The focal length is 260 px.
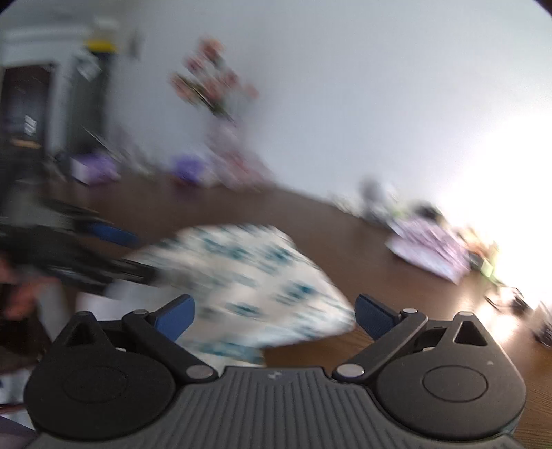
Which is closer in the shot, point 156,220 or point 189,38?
point 156,220

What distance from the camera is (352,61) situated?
26.47 inches

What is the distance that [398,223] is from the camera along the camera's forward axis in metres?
0.503

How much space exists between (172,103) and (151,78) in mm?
465

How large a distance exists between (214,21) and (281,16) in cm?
47.5

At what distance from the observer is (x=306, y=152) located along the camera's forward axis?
87.1 centimetres

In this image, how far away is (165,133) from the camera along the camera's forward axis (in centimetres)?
148.8

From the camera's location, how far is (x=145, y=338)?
69mm

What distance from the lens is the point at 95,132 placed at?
2328 mm

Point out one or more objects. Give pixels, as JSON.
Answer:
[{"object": "garment", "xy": [248, 276]}]

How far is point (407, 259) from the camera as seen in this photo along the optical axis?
0.480 m

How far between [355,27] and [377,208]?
24.53 inches

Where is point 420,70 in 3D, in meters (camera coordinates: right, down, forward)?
(0.420, -0.487, 0.554)

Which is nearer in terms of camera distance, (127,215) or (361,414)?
(361,414)

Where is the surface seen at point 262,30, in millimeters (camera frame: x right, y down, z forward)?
(-65, -865, 829)

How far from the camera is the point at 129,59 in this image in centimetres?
171.9

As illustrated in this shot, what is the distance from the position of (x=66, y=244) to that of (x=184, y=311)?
131mm

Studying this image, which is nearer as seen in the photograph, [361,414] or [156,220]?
[361,414]
